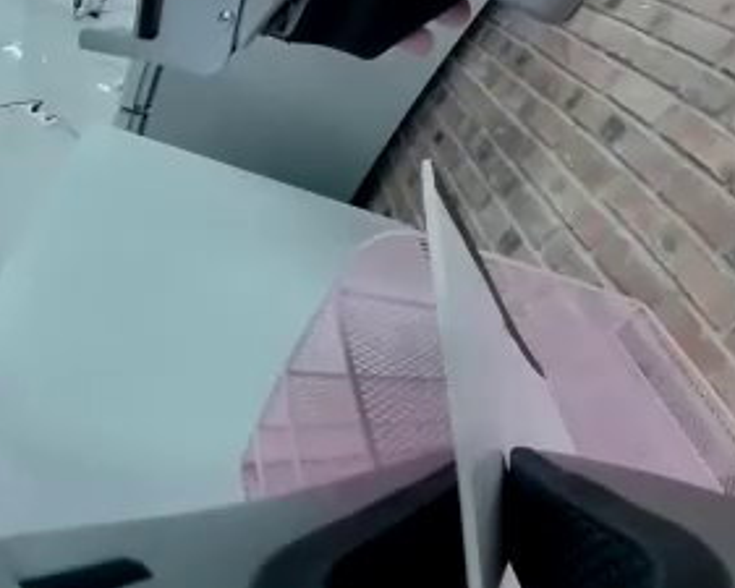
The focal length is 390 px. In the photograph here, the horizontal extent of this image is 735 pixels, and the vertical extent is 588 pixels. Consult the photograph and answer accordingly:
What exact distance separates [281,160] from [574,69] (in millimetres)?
632

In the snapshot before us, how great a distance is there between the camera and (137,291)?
46.0cm

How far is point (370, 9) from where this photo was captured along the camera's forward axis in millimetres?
148

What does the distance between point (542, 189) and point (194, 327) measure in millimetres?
503

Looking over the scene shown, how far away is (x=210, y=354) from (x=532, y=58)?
0.695m

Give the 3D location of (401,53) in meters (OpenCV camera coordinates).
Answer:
(0.044, -0.485, 0.724)

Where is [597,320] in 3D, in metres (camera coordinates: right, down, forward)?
(0.223, 0.030, 0.343)

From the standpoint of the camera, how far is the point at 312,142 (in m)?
0.850

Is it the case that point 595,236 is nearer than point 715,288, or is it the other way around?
point 715,288

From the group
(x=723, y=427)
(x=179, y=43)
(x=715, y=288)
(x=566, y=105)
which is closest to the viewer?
(x=179, y=43)

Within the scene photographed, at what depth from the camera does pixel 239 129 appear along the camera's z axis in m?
0.796

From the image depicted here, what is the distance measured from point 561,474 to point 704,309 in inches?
14.77

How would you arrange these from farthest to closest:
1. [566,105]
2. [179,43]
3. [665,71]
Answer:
[566,105]
[665,71]
[179,43]

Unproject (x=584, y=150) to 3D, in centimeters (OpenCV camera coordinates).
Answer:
(30.1, -20.8, 47.8)

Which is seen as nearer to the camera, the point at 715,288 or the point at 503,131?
the point at 715,288

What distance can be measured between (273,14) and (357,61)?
2.298ft

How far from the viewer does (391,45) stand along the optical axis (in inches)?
6.30

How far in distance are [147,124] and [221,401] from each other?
612 mm

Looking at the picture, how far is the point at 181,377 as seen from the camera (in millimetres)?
417

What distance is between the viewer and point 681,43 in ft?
1.133

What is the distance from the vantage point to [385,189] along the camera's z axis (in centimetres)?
100.8

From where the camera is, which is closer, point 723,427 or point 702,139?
point 723,427

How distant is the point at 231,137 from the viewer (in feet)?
2.643
